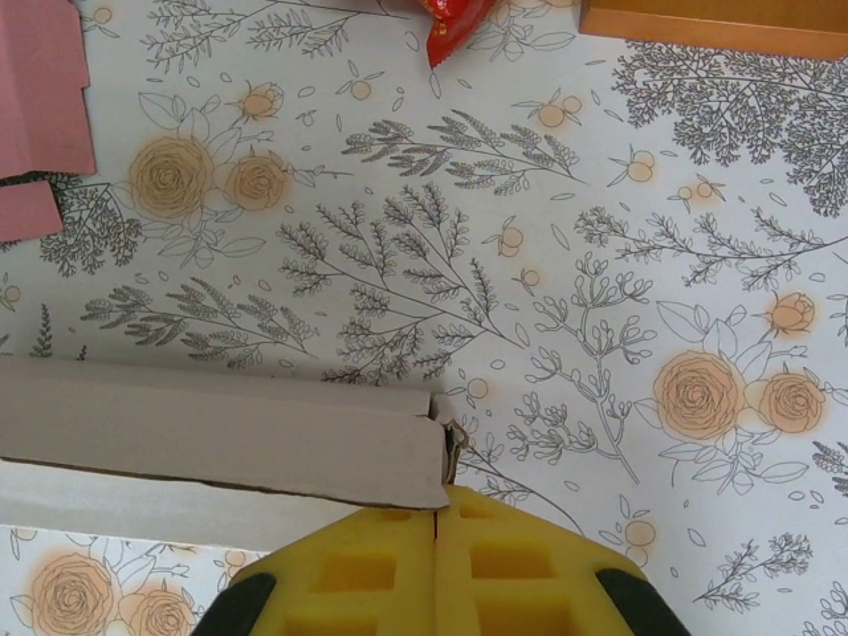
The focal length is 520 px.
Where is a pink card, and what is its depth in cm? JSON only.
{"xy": [28, 204], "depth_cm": 23.5}
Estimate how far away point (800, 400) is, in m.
0.226
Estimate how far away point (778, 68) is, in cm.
23.8
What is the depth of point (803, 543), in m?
0.221
